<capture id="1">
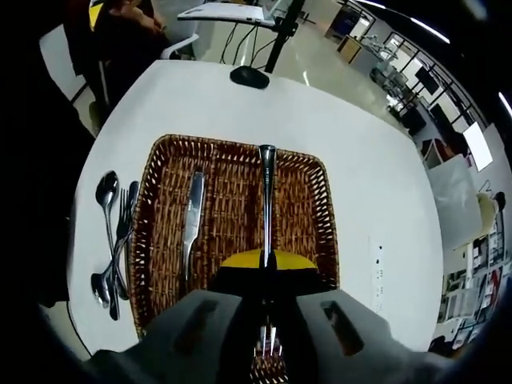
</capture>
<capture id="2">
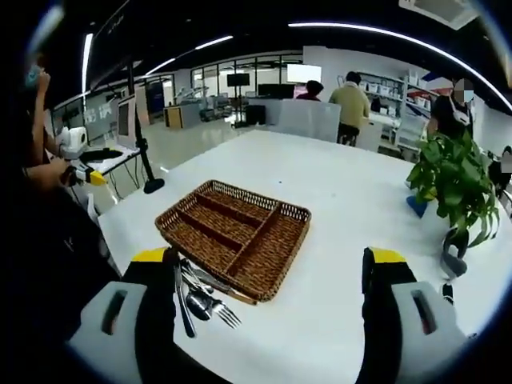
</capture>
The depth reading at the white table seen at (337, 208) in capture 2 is 49.0 centimeters.
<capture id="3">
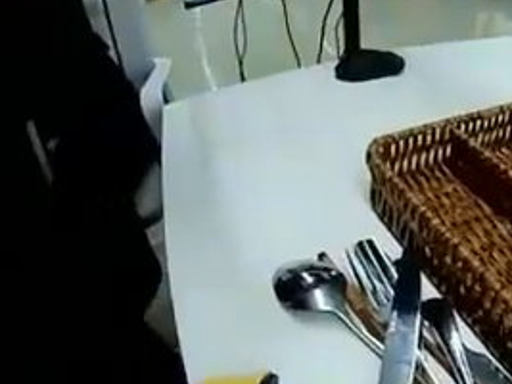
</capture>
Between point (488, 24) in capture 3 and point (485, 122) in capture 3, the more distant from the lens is point (488, 24) in capture 3.
